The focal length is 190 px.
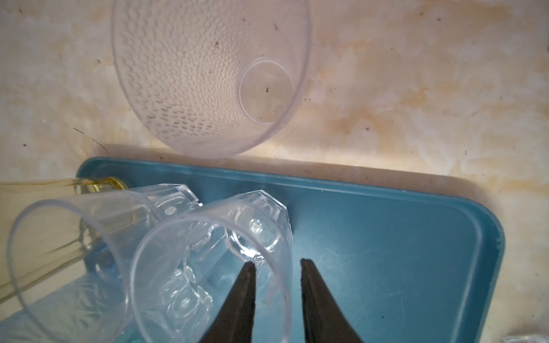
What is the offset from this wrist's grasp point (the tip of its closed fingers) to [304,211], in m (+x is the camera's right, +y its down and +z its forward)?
(0.025, -0.015, 0.075)

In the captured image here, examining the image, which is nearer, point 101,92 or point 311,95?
point 311,95

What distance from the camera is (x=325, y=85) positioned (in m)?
0.155

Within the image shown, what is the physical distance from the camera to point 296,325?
19.0cm

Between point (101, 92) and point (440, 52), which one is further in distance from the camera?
point (101, 92)

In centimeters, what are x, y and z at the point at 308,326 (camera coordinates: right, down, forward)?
(1.4, 6.3, 8.3)

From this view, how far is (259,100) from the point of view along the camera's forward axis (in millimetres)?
167

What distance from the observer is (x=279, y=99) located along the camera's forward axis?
16.3cm

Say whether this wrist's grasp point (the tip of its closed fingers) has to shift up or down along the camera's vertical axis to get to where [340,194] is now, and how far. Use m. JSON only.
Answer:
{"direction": "up", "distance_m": 0.031}

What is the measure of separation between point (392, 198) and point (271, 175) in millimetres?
100

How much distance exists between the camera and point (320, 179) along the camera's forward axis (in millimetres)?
166

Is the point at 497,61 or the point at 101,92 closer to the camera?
the point at 497,61

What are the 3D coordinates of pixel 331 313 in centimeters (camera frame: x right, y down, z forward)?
(1.8, 4.5, 6.3)

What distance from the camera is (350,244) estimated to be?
16.7 centimetres

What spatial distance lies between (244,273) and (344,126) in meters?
0.126

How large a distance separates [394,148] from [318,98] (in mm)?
71

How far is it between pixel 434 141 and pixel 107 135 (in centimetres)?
30.3

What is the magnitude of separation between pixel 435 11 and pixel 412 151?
0.093 meters

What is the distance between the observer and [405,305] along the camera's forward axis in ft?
0.548

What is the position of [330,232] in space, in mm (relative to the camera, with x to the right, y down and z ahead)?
(48, 52, 169)

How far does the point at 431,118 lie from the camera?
14.5 cm

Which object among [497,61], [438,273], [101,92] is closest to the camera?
[497,61]

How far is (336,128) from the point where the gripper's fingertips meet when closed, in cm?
11.5

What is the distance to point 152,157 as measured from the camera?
19.5 centimetres

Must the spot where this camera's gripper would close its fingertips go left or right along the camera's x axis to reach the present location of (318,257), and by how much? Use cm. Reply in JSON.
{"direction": "right", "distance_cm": 3.8}

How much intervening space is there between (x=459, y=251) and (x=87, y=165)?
0.353 meters

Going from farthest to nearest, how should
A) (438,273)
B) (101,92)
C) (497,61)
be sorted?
(101,92) > (438,273) > (497,61)
